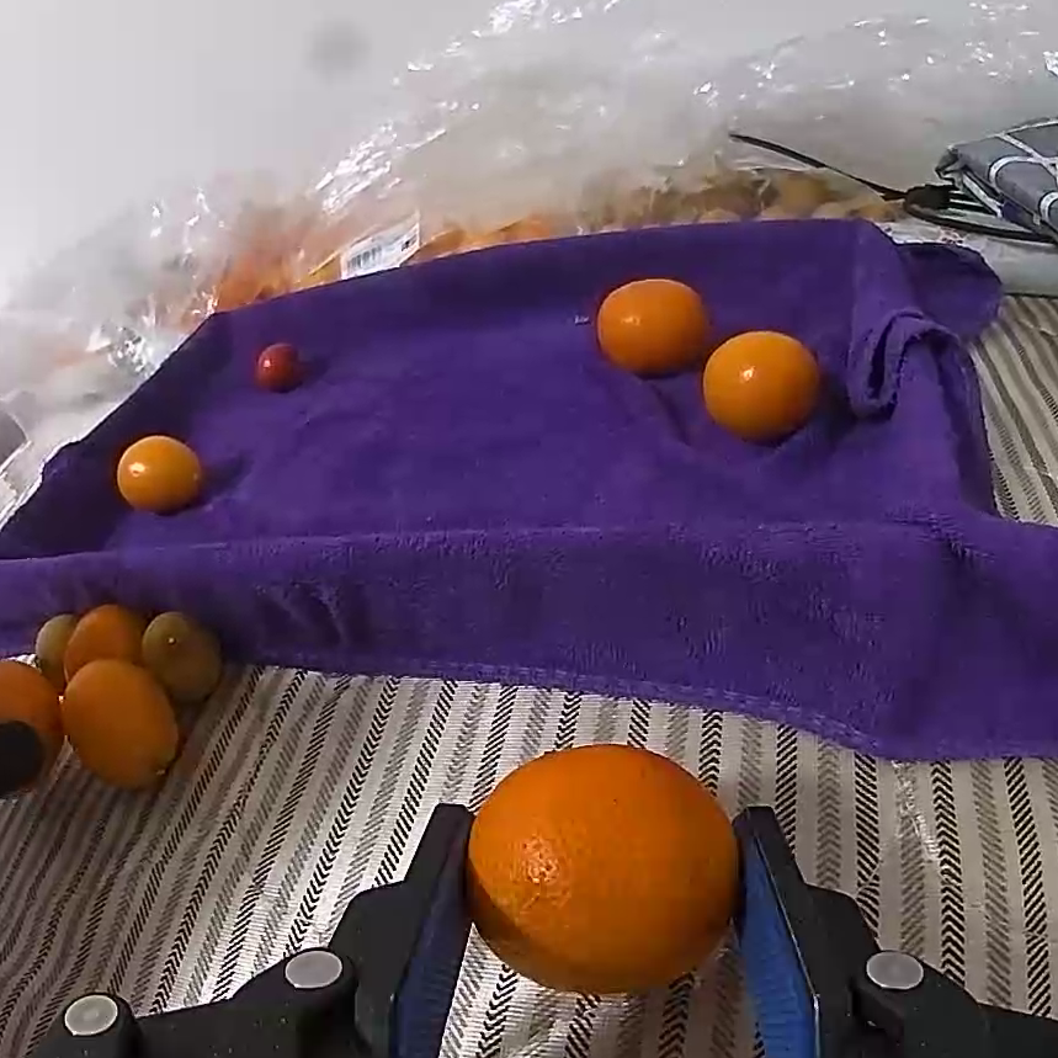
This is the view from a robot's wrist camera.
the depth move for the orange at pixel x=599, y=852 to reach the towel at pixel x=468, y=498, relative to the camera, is farther
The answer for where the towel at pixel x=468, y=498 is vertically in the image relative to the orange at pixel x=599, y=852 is up.
